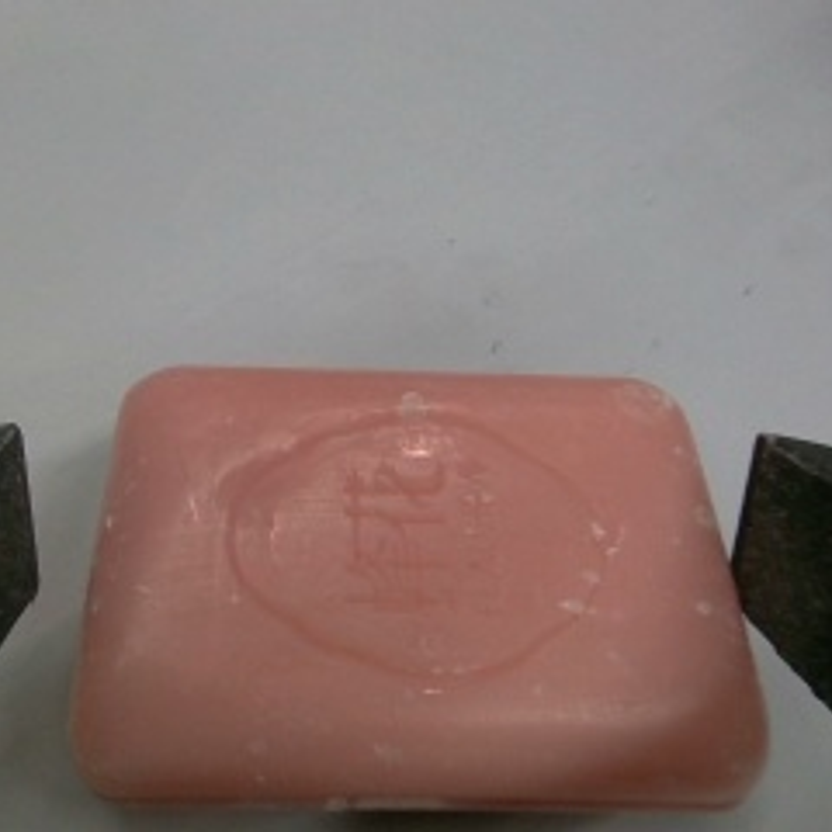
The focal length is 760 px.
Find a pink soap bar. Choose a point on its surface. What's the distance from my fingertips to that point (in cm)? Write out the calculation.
Where the fingertips would meet: pixel (369, 466), depth ≈ 11.4 cm
Pink soap bar: pixel (414, 622), depth ≈ 8.2 cm
Ahead = object depth − fingertip depth = 8.2 − 11.4 = -3.2 cm
Right of the fingertips ≈ 0.2 cm
Down from the fingertips ≈ 1.5 cm
Straight-line distance = √(ahead² + right² + down²) = √((-3.2)² + 0.2² + 1.5²) = 3.5 cm
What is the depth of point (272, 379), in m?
0.098
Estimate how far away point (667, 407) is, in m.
0.098
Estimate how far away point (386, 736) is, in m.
0.078
